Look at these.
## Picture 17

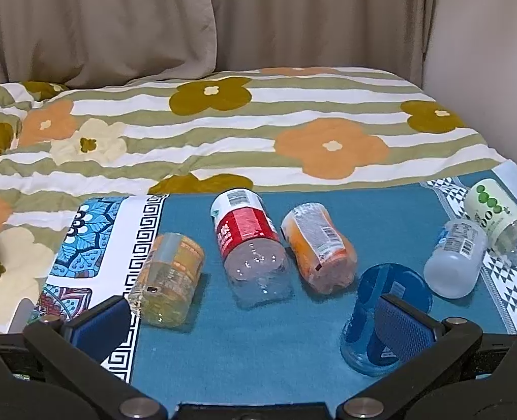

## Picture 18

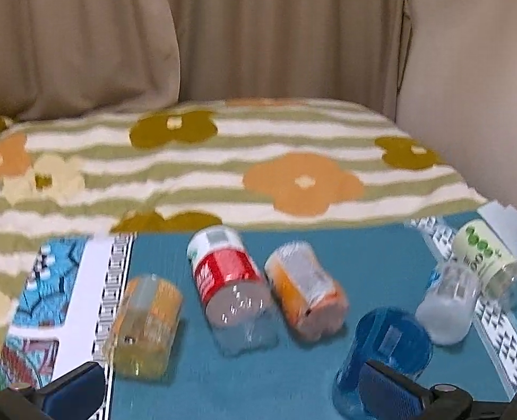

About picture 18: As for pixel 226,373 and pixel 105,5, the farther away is pixel 105,5.
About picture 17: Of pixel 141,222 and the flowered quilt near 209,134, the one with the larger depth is the flowered quilt near 209,134.
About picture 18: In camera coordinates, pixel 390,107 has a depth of 1.512m.
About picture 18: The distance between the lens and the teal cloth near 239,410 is 0.302m.
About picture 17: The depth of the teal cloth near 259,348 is 0.339m.
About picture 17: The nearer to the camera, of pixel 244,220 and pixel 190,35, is pixel 244,220.
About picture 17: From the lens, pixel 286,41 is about 1.412m away.
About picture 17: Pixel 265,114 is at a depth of 1.052m.
